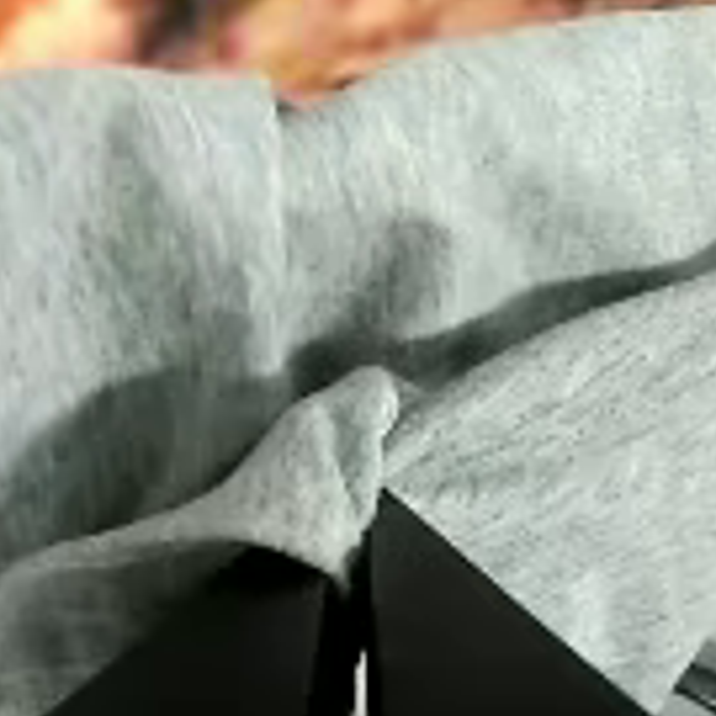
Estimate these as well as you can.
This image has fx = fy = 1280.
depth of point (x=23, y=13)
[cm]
16.0
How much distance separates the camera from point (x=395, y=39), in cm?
19.6
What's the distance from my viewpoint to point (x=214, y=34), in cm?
17.7
